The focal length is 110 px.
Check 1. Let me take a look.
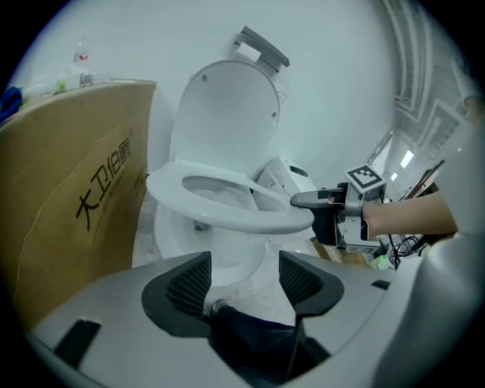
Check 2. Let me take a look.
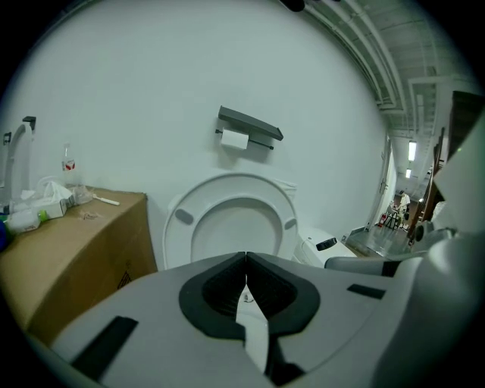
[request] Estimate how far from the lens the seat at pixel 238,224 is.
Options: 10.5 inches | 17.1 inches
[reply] 10.5 inches
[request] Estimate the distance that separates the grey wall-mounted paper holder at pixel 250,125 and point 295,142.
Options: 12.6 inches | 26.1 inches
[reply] 12.6 inches
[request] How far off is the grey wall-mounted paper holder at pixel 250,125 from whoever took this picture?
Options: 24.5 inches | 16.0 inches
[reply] 16.0 inches
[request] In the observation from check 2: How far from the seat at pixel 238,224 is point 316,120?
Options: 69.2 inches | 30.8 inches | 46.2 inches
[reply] 30.8 inches
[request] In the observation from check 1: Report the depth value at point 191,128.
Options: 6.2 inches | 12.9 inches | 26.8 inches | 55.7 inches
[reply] 12.9 inches
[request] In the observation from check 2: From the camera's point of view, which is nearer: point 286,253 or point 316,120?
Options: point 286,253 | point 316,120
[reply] point 286,253
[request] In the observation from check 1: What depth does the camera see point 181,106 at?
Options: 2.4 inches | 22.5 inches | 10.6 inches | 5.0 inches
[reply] 10.6 inches
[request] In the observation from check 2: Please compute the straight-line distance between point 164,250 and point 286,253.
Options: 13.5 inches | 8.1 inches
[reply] 13.5 inches
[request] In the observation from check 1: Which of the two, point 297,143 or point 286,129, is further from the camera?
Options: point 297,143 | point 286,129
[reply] point 297,143
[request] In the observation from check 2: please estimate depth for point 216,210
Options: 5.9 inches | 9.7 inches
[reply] 9.7 inches
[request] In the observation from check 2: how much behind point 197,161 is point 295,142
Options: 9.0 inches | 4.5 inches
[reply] 4.5 inches
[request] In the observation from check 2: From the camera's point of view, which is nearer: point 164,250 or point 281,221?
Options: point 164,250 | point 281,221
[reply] point 164,250
